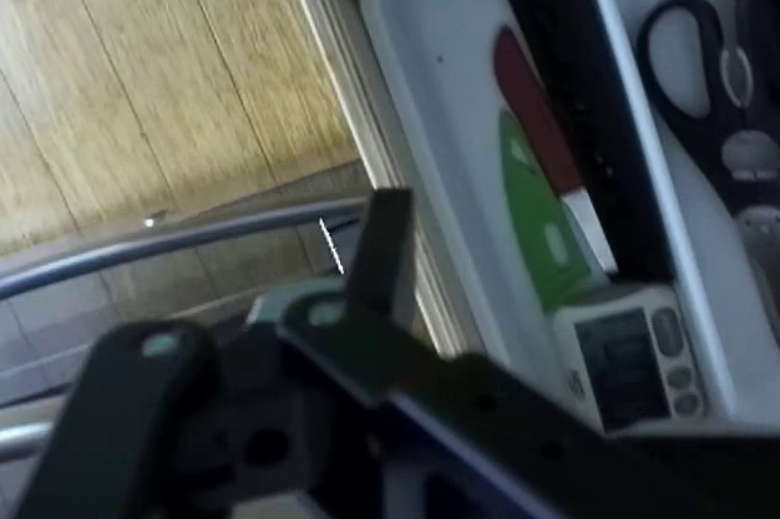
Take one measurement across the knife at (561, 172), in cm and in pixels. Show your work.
Real size ~ 13.0 cm
Endpoints: (497, 39), (611, 276)
Apparent size = sqrt((611 - 497)**2 + (276 - 39)**2) = 263 px
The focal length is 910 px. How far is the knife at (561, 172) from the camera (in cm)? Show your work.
Depth = focal length * real size / apparent size = 910 * 13.0 / 263 = 45.0 cm
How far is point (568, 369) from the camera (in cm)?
44.9
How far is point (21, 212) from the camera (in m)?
1.287
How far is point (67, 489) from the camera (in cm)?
8.6
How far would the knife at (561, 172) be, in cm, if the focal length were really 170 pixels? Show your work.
Depth = focal length * real size / apparent size = 170 * 13.0 / 263 = 8.4 cm
